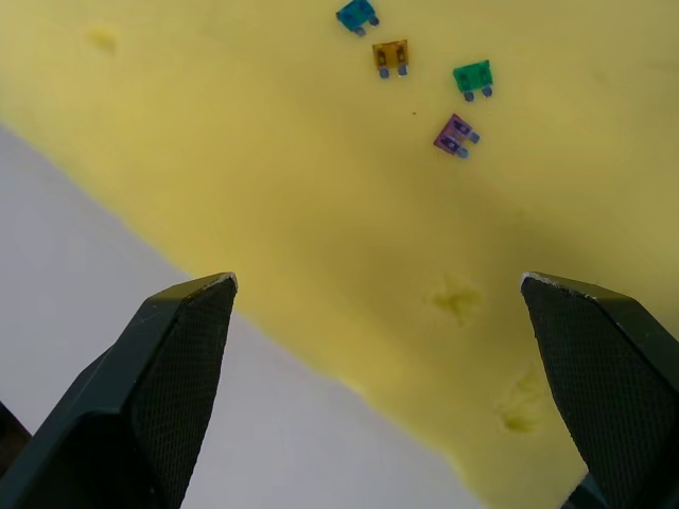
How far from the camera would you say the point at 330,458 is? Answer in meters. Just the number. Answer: 0.208
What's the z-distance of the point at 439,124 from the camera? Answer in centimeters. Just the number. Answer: 21.9
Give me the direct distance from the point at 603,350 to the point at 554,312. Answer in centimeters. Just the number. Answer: 1.8
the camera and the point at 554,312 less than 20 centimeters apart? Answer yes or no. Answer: yes
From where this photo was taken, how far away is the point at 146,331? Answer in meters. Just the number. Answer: 0.067
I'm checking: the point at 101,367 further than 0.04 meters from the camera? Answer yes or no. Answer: yes
